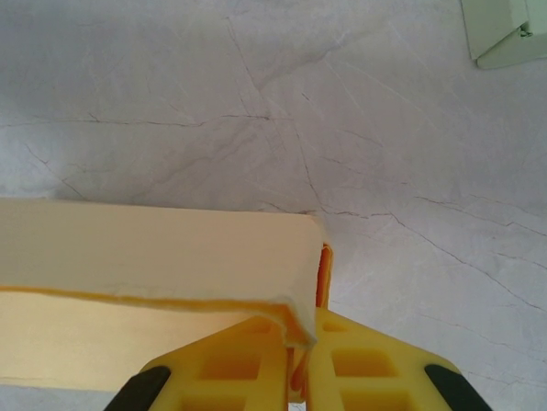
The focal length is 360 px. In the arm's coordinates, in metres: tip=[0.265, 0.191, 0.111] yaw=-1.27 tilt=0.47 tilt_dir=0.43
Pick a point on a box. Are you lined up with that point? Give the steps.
Box: at (525, 15)
Spot straight below the gripper: (306, 257)
Error right in the image ≈ 0.090 m
Error up in the image ≈ 0.103 m
Image right, in the arm's axes = (cos(yaw), sin(yaw)) = (cos(-1.27), sin(-1.27)) = (0.296, -0.955)
Image up, in the arm's axes = (-sin(yaw), cos(yaw)) = (0.955, 0.296)
Move = error right × image right + error up × image up = 0.090 × (0.296, -0.955) + 0.103 × (0.955, 0.296) = (0.125, -0.055) m
Goal = tip + move = (0.265, 0.191) + (0.125, -0.055) = (0.390, 0.136) m
Distance to move = √(0.125² + (-0.055)²) = 0.137 m
Lined up (within 0.02 m)? 0.137 ≥ 0.02, so no
